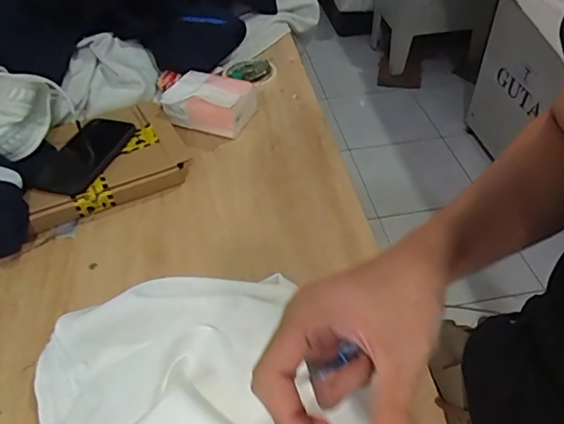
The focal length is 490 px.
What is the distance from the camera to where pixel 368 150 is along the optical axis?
2063mm

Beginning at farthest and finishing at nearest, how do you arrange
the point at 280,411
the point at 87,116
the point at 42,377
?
the point at 87,116, the point at 42,377, the point at 280,411

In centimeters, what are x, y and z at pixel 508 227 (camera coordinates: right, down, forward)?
(16.9, 1.1, 35.9)

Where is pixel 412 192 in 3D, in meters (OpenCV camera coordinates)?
(0.552, -0.084, 2.063)

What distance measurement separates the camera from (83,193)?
0.634m

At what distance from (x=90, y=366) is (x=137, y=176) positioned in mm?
272

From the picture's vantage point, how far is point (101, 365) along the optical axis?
1.533 ft

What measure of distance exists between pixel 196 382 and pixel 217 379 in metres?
0.019

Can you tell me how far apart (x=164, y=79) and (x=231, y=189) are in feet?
0.844

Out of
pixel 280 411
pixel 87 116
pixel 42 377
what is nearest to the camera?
pixel 280 411

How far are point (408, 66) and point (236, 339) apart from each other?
7.113 ft

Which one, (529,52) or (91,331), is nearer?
(91,331)

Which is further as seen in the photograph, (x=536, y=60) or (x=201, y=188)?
(x=536, y=60)

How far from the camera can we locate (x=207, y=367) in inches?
17.72

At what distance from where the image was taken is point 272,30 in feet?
3.214

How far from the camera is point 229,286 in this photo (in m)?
0.507

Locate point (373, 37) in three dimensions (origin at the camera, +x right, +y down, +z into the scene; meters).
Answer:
(0.479, -0.910, 2.559)

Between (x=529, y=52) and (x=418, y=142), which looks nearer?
(x=529, y=52)

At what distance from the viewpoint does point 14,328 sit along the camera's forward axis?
1.750 ft

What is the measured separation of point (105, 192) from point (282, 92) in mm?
349

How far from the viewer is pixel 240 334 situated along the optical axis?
0.472 m

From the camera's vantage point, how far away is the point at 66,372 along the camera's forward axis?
0.462 metres

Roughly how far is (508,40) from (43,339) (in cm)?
175.7
